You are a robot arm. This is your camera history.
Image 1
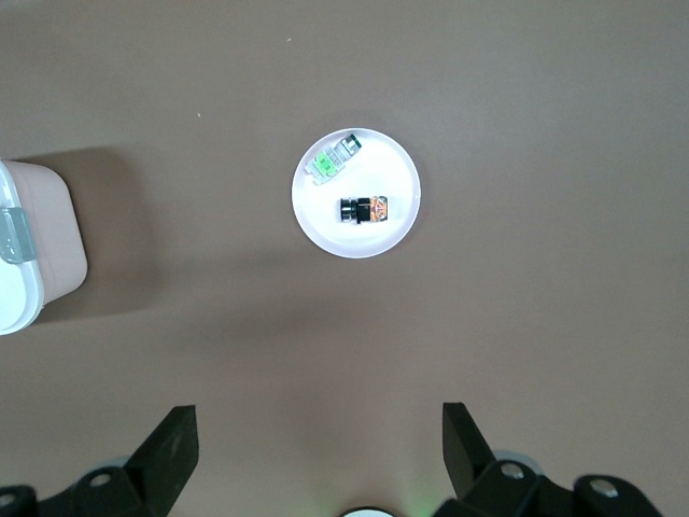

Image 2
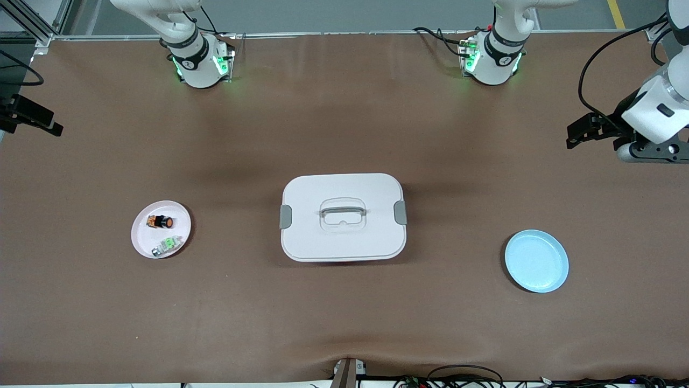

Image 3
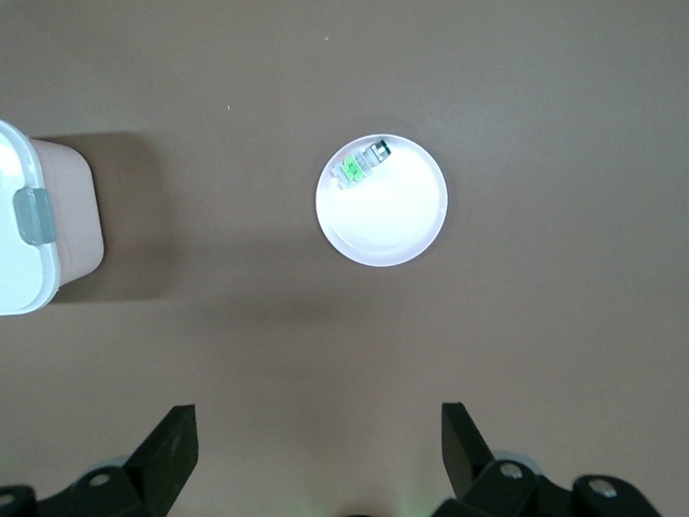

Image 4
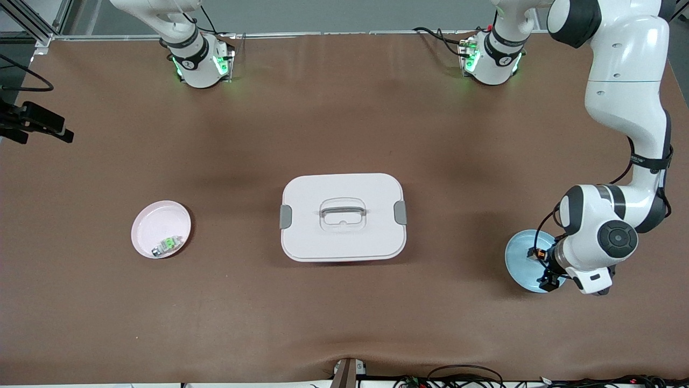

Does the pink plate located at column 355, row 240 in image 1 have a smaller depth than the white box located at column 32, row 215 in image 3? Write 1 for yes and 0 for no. 0
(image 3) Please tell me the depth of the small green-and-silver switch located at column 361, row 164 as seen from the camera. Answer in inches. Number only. 22.3
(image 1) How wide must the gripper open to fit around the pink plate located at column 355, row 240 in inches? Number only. 7.3
